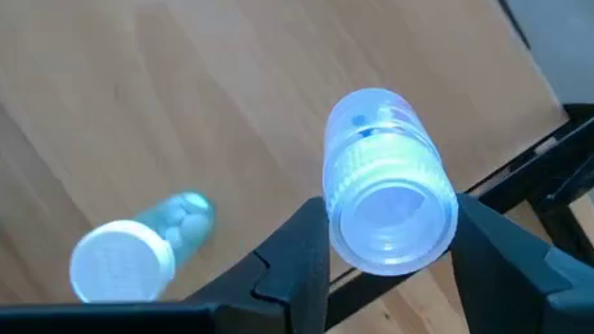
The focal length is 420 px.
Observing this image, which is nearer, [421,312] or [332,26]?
[332,26]

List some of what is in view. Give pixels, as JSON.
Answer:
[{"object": "clear bottle", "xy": [384, 183]}]

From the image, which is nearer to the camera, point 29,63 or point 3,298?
point 29,63

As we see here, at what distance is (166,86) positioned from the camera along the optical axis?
182mm

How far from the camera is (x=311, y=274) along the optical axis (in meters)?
0.077

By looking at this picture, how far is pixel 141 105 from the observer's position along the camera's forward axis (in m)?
0.184

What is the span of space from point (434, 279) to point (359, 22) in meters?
0.243

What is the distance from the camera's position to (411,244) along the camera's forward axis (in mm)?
98

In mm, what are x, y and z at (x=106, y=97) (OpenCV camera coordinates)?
(-78, -29, 185)

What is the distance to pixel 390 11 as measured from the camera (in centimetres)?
16.9

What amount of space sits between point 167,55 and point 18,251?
262mm

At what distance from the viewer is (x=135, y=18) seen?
7.07 inches

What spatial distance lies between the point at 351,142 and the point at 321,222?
0.104ft

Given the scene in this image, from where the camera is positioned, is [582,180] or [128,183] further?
[582,180]

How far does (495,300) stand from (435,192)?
0.092 ft

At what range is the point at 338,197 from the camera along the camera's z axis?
0.098m

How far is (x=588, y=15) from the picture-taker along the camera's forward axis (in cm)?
103.0

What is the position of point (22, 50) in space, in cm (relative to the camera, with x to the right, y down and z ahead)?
(-11.1, -4.8, 18.5)
